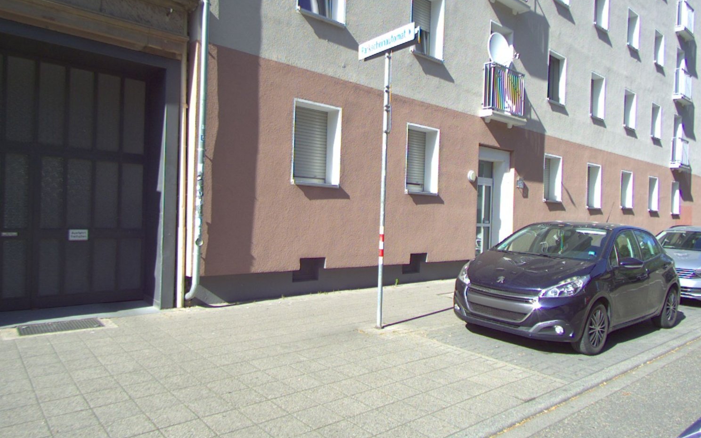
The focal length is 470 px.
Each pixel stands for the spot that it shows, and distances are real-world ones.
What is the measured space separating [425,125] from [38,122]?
7135mm

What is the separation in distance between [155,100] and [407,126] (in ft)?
16.3

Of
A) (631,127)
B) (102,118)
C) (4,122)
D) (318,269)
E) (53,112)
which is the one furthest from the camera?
(631,127)

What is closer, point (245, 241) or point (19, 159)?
point (19, 159)

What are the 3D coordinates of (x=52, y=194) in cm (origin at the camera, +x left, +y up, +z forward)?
(412, 33, 614)

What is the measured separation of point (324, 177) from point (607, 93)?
12165 mm

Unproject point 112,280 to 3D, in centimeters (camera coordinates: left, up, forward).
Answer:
(355, -89, 672)

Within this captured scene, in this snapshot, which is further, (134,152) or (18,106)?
(134,152)

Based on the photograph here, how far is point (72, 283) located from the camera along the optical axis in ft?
20.9

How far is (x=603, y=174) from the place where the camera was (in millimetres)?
16317

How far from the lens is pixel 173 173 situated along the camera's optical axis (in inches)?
259

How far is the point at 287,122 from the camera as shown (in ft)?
25.1

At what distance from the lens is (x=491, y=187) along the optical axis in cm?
1279

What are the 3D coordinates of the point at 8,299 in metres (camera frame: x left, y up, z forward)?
(4.52, -1.03, 5.83)

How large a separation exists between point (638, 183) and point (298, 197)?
15504mm

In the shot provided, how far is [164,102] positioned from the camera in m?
6.57

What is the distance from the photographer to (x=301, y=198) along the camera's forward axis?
792 cm

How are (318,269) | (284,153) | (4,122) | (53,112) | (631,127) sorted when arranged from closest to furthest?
(4,122)
(53,112)
(284,153)
(318,269)
(631,127)

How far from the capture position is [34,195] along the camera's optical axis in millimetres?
5981

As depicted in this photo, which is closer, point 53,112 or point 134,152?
point 53,112

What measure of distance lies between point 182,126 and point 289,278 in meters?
3.00

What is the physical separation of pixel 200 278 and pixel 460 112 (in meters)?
7.08

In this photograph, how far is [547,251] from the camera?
6.20 m
